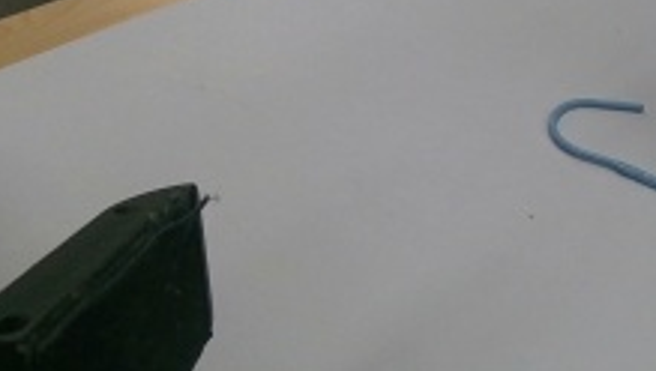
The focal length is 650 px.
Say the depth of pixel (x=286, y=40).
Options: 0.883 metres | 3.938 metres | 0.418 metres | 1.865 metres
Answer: 0.418 metres
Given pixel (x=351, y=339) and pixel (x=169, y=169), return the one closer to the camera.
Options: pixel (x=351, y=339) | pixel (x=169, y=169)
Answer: pixel (x=351, y=339)
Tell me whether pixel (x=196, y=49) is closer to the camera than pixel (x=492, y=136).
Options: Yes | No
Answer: No
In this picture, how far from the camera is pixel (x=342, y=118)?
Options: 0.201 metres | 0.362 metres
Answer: 0.362 metres
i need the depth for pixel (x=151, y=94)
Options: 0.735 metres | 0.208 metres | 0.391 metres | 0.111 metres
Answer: 0.391 metres
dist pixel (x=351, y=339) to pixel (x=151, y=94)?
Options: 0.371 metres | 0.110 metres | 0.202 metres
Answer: 0.202 metres
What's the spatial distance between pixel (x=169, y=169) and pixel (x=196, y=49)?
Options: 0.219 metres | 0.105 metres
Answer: 0.105 metres
